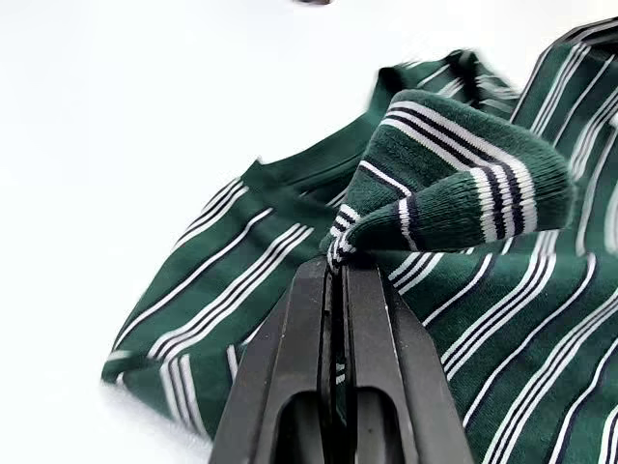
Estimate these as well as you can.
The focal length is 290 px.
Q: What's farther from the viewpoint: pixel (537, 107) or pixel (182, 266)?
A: pixel (537, 107)
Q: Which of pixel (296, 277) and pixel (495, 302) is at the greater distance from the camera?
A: pixel (495, 302)
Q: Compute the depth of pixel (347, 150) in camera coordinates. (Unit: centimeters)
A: 16.9 centimeters
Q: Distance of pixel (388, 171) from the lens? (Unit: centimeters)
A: 8.8 centimeters
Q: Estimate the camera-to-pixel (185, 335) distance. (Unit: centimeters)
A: 12.2 centimeters
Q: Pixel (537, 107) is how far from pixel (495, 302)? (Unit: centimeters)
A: 14.6 centimeters
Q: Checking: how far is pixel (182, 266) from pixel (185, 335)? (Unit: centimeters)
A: 3.2 centimeters
